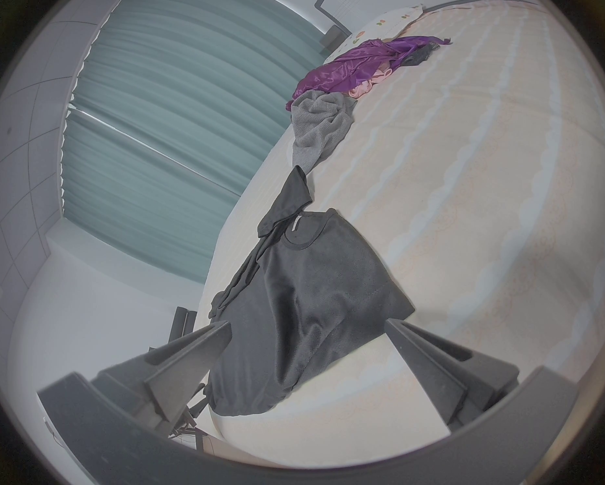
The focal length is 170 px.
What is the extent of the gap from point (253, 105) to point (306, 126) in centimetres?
129.2

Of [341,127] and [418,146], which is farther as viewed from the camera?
[341,127]

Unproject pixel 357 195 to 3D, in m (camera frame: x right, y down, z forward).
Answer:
(0.073, -0.061, 0.213)

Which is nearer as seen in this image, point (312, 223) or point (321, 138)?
point (312, 223)

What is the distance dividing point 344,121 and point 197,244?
216.8cm

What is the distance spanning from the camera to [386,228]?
0.528 feet

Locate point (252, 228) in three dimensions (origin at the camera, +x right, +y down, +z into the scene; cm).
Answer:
(-16.8, -4.5, 55.2)

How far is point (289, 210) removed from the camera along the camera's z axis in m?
0.310

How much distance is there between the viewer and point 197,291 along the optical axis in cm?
225.0

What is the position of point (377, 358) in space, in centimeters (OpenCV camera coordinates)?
(6.1, 9.6, 11.6)

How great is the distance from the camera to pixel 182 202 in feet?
5.059

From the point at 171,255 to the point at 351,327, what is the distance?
100.02 inches

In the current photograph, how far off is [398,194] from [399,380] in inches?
6.80

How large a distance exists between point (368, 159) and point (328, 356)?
255 millimetres

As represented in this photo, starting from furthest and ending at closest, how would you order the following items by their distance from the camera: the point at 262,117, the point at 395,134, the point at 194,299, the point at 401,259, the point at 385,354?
the point at 194,299
the point at 262,117
the point at 395,134
the point at 401,259
the point at 385,354

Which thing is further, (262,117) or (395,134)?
(262,117)

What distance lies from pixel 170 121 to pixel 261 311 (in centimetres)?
176.9

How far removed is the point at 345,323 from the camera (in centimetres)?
14.6

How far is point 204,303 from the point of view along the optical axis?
2.586 ft

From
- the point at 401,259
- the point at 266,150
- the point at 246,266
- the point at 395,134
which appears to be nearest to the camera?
the point at 401,259

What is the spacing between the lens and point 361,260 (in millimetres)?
162

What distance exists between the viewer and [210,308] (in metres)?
0.611

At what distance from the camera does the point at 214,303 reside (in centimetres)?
50.8
